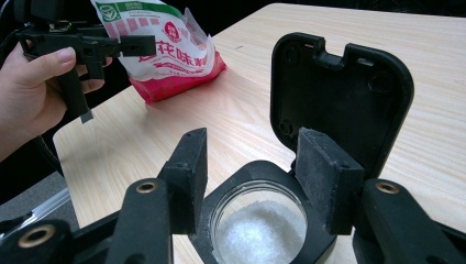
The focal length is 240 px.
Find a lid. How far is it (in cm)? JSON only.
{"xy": [342, 96], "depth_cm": 11.3}
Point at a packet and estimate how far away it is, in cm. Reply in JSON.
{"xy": [187, 63], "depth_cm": 33.2}
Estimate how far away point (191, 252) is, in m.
0.218
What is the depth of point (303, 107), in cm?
13.7
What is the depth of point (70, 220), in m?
1.114
